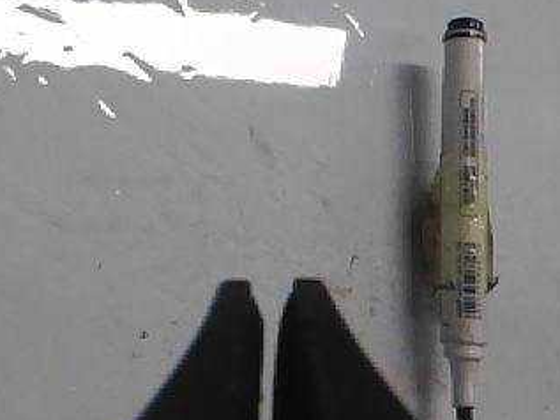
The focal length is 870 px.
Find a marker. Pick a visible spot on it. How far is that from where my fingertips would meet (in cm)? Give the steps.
Where the fingertips would meet: at (272, 342), depth ≈ 11.6 cm
Marker: at (463, 270), depth ≈ 28.3 cm
Forward = object depth - fingertip depth = 28.3 - 11.6 = 16.7 cm
Right of the fingertips ≈ 6.2 cm
Down from the fingertips ≈ 2.4 cm
Total distance = sqrt(forward^2 + right^2 + down^2) = sqrt(16.7^2 + 6.2^2 + 2.4^2) = 18.0 cm
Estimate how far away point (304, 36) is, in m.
0.308
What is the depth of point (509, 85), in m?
0.349
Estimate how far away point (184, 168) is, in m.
0.271
